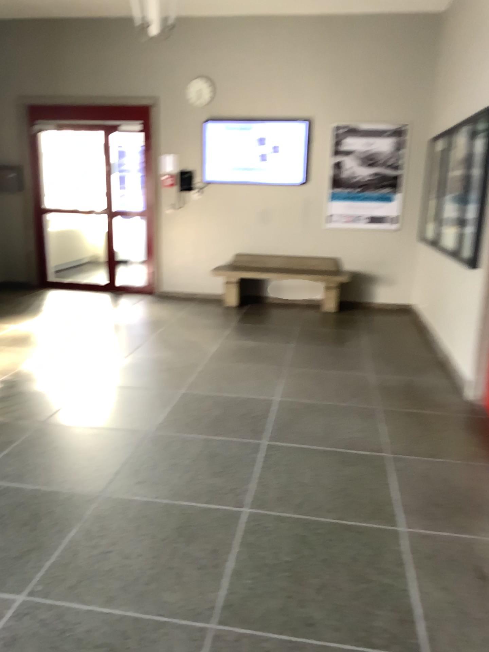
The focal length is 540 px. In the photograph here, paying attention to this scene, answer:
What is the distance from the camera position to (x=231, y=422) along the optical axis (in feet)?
10.8

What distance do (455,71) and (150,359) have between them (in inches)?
148

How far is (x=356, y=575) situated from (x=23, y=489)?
61.9 inches

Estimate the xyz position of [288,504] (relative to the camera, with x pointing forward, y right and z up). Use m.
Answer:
(2.47, 0.19, -0.83)

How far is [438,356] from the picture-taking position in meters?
4.73

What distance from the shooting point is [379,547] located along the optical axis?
220 centimetres

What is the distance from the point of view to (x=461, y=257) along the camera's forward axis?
14.2 feet

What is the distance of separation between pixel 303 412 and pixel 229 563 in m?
1.51

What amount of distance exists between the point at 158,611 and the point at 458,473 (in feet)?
5.55

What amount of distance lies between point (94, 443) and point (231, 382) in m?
1.23

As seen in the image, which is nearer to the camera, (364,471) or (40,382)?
(364,471)

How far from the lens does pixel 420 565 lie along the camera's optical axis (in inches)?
82.7

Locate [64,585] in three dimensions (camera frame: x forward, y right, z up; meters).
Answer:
(1.94, -0.66, -0.94)

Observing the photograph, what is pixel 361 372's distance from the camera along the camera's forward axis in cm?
429

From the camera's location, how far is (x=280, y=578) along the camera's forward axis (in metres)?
2.01

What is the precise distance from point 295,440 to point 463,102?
3.32m

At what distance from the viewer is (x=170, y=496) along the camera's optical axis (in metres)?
2.51

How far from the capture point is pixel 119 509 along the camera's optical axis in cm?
240

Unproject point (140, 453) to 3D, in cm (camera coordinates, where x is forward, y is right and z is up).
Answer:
(291, -57, -70)
